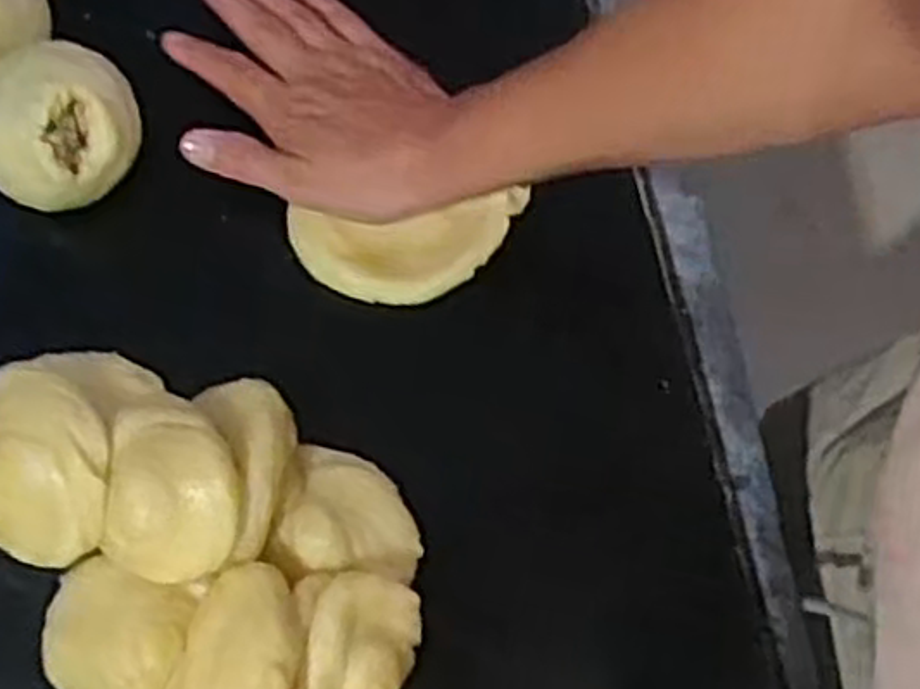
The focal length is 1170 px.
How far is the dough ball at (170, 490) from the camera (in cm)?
50.3
